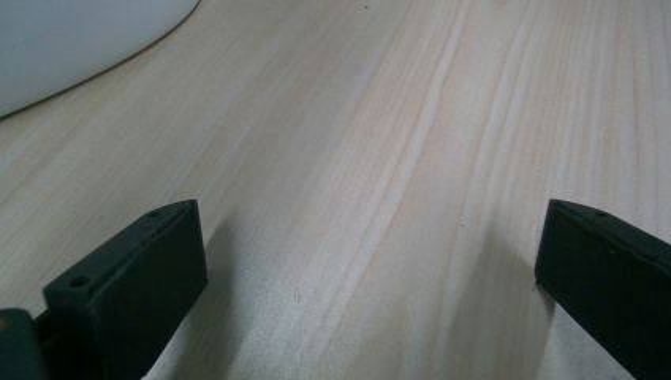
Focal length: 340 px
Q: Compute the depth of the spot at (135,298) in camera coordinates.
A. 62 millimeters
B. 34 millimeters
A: A
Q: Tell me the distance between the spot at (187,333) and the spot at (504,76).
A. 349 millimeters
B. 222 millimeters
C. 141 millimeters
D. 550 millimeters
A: C
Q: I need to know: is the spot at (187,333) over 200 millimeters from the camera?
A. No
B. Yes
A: A
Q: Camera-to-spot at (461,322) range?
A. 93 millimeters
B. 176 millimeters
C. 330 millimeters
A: A
